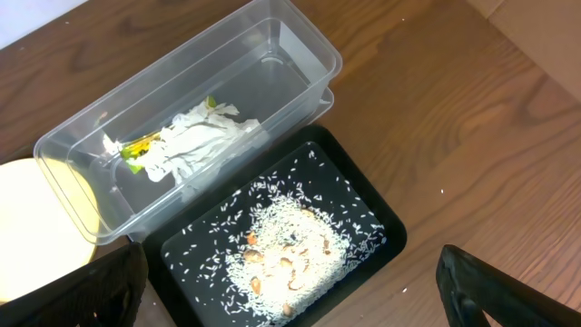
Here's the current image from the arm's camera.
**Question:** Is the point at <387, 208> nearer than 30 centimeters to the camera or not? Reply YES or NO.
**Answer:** NO

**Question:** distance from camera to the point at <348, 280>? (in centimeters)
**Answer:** That's 36.6 centimeters.

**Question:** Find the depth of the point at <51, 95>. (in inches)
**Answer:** The depth is 16.6 inches.

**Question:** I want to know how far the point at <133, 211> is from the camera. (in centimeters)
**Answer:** 38.0 centimeters from the camera.

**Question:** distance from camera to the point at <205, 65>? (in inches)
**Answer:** That's 14.8 inches.

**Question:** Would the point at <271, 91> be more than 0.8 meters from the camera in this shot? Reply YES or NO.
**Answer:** NO

